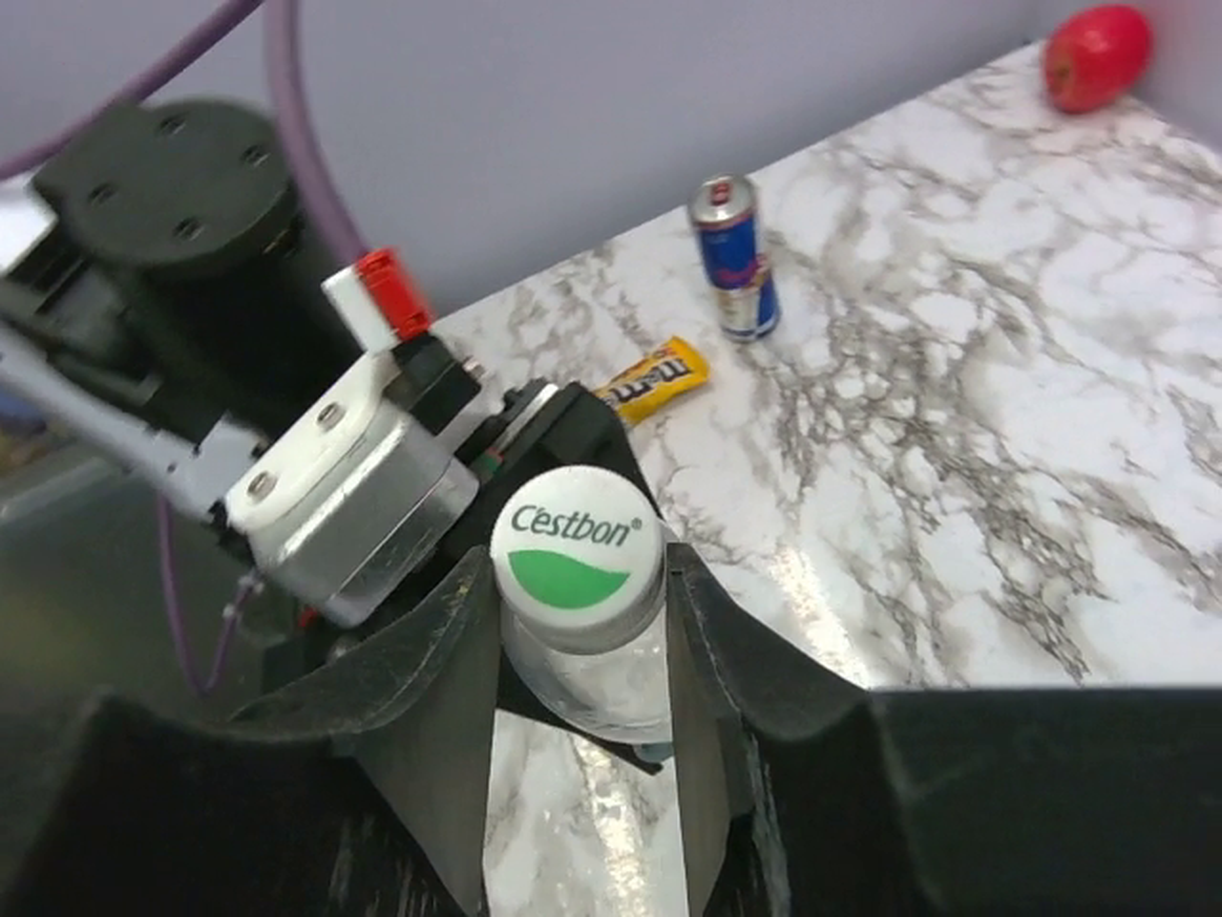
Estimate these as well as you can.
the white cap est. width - 1.2 in.
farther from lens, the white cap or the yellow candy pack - The yellow candy pack.
